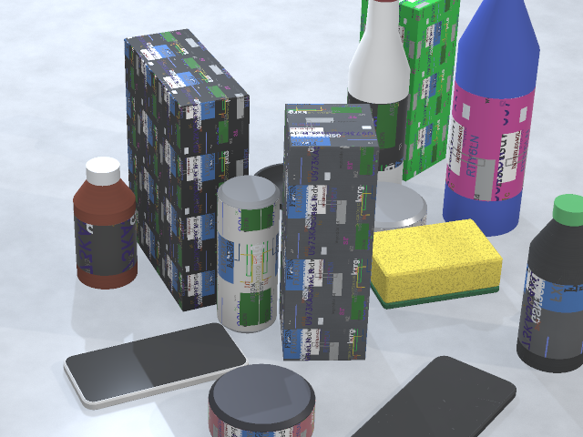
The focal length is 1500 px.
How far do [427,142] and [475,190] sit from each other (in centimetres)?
13.2

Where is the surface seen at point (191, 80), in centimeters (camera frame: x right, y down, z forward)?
(-8.5, -11.7, 127.6)

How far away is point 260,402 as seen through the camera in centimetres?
117.7

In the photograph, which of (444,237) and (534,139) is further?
(534,139)

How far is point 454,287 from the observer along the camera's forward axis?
136.2 centimetres

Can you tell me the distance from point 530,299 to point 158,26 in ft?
2.539

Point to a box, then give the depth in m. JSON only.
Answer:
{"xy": [327, 230], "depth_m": 1.216}

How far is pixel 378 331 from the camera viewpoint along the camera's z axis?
1.324 metres

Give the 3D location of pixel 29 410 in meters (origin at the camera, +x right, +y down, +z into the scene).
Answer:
(-0.212, 0.155, 1.217)

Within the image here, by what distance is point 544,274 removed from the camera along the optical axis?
4.055 feet

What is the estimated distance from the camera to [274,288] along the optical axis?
1304mm

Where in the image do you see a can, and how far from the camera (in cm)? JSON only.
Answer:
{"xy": [261, 403], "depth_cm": 117.6}

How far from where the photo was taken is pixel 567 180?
156.5cm

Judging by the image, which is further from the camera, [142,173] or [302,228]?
[142,173]

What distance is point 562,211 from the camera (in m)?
1.218

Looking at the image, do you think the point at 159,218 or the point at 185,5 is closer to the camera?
the point at 159,218

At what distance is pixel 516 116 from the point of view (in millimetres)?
1402

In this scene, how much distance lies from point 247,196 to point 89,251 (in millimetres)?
180

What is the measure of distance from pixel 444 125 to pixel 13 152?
0.454 meters
